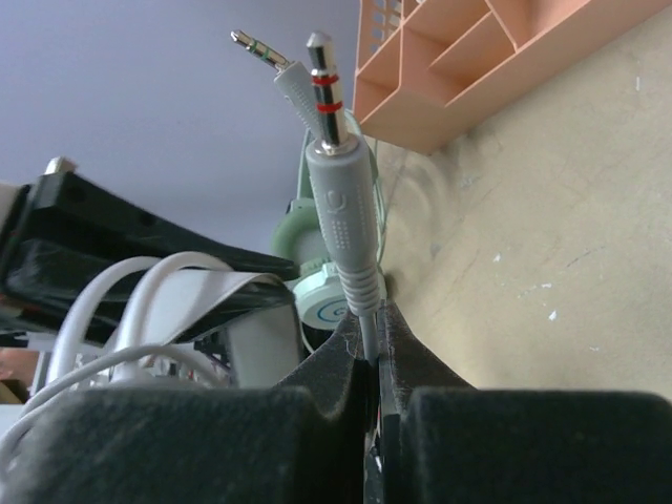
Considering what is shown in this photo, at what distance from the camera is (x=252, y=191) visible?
2.628 feet

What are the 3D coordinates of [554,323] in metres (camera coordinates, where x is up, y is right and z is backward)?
(-0.048, 0.147, -0.293)

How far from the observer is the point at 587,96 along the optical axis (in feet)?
0.99

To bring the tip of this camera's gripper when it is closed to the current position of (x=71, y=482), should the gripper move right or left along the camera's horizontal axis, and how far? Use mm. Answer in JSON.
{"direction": "left", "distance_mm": 30}

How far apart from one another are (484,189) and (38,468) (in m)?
0.39

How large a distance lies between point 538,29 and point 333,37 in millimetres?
413

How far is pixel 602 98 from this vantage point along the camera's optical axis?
0.29 metres

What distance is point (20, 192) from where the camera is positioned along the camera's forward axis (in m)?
0.23

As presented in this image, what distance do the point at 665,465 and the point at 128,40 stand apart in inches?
28.55

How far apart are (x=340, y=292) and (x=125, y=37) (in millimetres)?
460

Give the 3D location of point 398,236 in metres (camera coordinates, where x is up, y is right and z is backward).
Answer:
(0.016, 0.069, -0.494)

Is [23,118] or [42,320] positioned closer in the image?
[42,320]

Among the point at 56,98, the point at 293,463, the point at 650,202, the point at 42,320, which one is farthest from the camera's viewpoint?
the point at 56,98

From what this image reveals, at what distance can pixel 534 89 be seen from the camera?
0.35 m

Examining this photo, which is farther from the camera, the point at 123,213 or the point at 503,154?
the point at 503,154

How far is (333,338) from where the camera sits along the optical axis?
0.347ft

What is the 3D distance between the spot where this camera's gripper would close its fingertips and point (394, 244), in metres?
0.36

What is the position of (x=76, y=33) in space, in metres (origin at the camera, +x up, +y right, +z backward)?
(0.277, -0.327, -0.608)

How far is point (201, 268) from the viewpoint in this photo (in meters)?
0.23

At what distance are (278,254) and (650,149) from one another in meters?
0.39

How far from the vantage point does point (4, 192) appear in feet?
0.73

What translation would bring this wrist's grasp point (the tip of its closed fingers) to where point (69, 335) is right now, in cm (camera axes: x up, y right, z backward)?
(-1.4, -11.3, -3.2)

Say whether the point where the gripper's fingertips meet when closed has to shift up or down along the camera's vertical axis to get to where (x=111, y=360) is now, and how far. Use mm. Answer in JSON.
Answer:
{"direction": "down", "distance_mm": 21}

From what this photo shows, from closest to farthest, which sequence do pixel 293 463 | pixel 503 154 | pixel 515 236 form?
1. pixel 293 463
2. pixel 515 236
3. pixel 503 154

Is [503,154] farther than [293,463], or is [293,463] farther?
[503,154]

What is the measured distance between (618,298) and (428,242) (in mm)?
206

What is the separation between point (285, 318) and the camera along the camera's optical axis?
0.28 m
